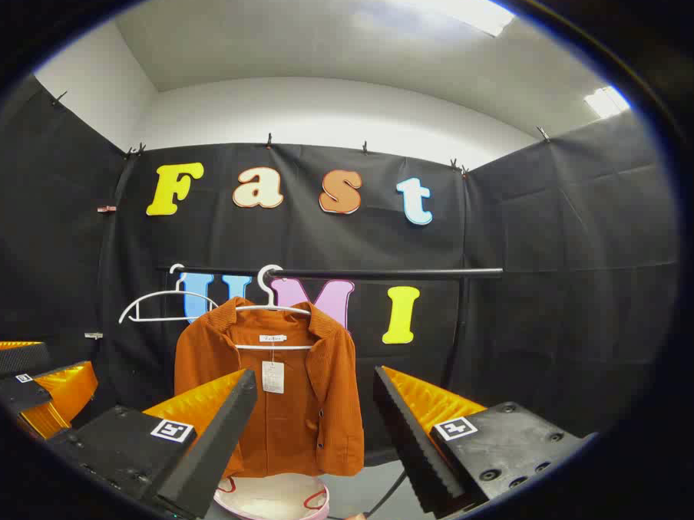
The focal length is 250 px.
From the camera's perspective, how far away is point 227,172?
1051 mm

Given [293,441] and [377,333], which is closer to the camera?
[293,441]

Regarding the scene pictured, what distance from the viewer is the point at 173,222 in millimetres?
946

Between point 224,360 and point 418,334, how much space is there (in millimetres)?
937

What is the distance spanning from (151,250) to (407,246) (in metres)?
1.26

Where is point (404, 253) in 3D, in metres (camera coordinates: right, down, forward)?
(0.283, -0.036, 1.184)

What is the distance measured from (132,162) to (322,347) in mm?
1426

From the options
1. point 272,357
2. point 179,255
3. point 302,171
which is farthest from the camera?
point 302,171

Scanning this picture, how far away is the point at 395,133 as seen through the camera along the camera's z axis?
1.58m

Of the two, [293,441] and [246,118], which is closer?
[293,441]

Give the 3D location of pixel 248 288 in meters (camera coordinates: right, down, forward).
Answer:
(-0.420, 0.142, 0.984)

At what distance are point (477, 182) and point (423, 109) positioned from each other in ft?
3.67

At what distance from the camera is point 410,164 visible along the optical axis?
1.33 metres

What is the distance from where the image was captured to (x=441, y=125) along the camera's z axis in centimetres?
177.4

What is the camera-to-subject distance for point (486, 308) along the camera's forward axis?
1100 mm

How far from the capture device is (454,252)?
125.2 centimetres

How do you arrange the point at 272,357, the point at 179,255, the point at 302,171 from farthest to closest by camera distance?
1. the point at 302,171
2. the point at 179,255
3. the point at 272,357

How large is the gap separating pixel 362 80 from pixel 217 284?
2.41 meters

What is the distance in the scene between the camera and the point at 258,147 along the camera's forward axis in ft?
3.66

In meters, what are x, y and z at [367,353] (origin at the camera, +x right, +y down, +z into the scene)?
(0.102, 0.476, 1.035)

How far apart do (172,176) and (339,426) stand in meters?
1.40

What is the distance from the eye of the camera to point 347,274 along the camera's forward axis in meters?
0.43

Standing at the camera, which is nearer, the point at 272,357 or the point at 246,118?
the point at 272,357
